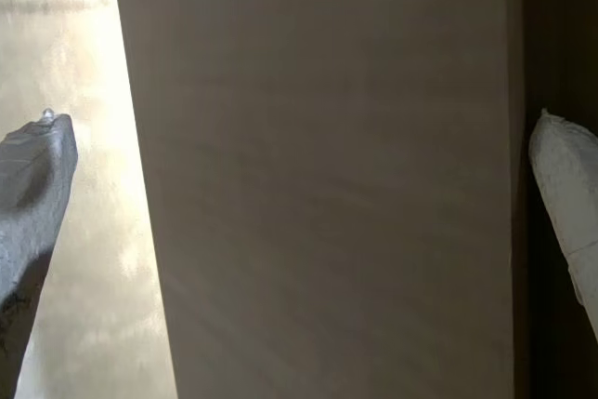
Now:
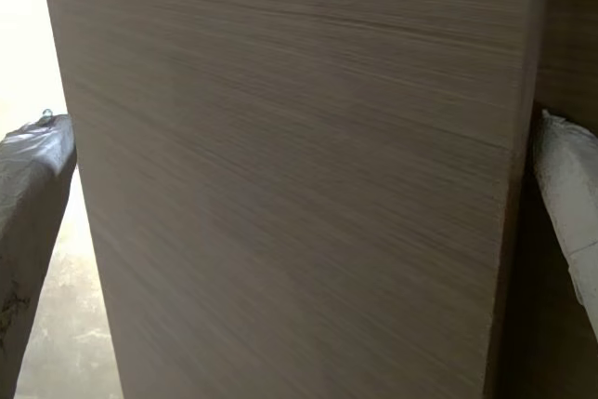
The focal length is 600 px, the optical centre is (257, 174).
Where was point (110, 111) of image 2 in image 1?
[173, 146]
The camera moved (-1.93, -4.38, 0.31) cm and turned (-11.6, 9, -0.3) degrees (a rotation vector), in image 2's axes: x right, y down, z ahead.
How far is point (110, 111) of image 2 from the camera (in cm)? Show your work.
In image 1: (173, 146)
Lens distortion: small
Corrected for the turn = (173, 146) rotated by (11.6, -9, 0.3) degrees = (70, 17)
Shift in y = 17 − 111 = -94 px
Pixels from centre = 17 − 174 = -157 px
Depth = (focal length × move down − pixels from centre × move ahead) ÷ shift = (600 × (-4.38) − (-157) × 0.31) ÷ (-94) = (-2628 − (-48.67)) ÷ (-94) = -2579.33 ÷ (-94) = 27.4 cm
